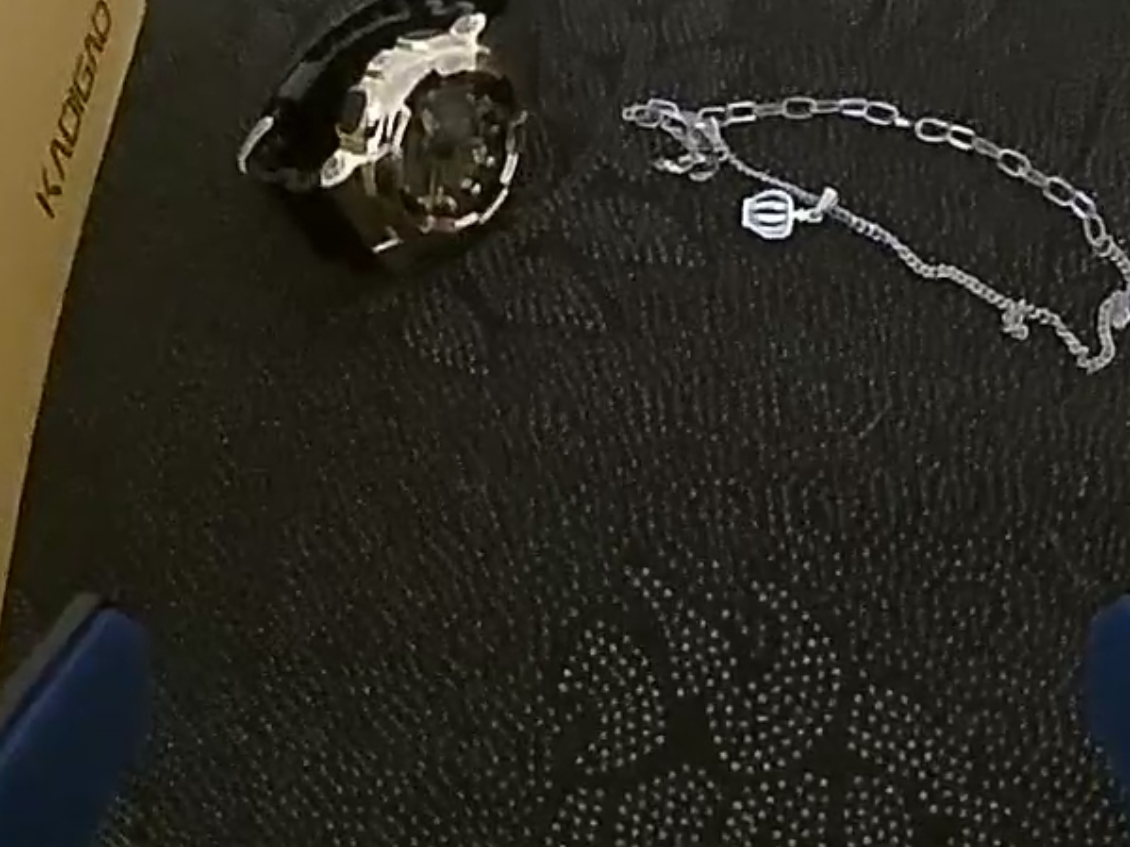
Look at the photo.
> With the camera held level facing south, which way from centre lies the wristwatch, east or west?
East
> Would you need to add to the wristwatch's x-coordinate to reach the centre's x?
Yes
